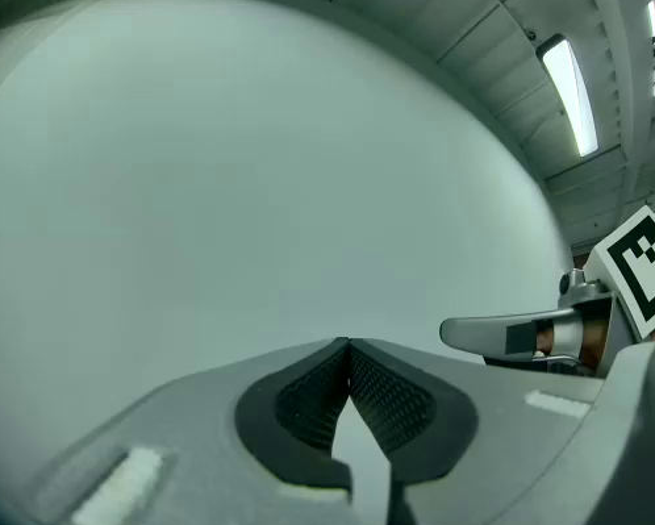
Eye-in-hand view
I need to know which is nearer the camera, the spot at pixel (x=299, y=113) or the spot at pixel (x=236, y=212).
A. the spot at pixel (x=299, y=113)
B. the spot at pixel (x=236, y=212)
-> B.
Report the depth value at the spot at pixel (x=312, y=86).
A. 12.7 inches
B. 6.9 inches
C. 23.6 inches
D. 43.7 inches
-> A.
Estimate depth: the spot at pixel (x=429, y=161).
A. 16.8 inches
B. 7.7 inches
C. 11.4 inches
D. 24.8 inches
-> A.
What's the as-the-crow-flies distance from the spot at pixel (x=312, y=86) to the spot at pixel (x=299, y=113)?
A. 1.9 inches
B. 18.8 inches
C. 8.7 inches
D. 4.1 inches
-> D.
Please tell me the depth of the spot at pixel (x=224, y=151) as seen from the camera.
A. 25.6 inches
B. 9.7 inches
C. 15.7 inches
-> B.
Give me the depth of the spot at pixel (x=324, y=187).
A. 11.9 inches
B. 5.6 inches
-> A.
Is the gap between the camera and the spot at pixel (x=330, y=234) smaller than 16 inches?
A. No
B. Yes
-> B.
